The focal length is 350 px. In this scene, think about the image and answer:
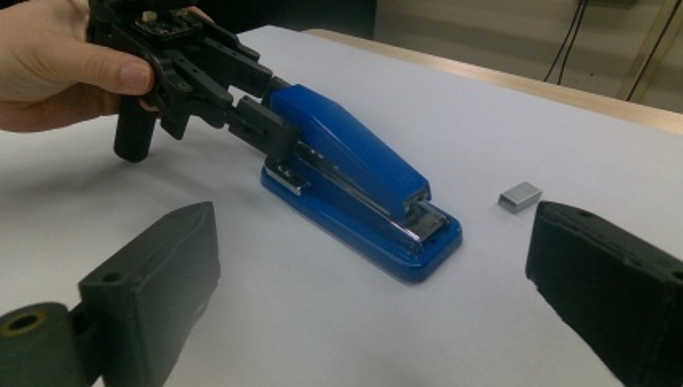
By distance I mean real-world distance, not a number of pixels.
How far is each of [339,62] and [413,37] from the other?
120.9 centimetres

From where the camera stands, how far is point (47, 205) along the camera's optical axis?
22.9cm

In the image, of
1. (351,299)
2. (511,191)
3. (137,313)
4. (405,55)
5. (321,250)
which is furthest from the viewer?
(405,55)

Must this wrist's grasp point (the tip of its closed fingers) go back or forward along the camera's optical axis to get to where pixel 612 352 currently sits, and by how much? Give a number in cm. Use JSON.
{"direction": "back", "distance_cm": 4.1}

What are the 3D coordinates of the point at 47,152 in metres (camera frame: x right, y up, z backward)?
(-0.239, 0.033, -0.282)

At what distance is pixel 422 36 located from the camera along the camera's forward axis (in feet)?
4.786

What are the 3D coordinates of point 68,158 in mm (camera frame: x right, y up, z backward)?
(-215, 27, -275)

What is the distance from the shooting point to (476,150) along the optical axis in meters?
0.267

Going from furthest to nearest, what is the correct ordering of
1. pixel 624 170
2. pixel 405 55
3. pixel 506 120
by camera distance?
pixel 405 55 > pixel 506 120 > pixel 624 170

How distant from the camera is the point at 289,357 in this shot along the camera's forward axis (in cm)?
14.7

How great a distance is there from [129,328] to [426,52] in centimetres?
161.1

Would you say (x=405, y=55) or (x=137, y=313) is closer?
(x=137, y=313)

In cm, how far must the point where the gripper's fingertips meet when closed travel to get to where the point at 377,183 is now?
7.1

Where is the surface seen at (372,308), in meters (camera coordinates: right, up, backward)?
(0.015, -0.054, -0.164)

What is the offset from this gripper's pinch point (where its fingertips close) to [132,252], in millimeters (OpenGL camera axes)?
(-48, -5, 47)

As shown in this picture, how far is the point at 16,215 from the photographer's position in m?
0.222

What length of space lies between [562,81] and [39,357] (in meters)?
1.547

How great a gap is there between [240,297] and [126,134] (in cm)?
15.8

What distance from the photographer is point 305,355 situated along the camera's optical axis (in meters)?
0.148

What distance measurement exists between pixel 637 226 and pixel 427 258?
13.1cm

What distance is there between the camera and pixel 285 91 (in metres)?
0.218

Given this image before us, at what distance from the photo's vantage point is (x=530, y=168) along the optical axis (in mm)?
248

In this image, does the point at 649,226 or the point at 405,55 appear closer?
the point at 649,226

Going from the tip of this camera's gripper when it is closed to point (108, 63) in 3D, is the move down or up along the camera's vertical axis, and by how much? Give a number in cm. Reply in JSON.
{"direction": "up", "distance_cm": 7.3}

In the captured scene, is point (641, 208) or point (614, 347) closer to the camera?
point (614, 347)

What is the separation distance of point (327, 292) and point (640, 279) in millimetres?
128

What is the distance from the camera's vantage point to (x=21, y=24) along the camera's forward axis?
17.9 centimetres
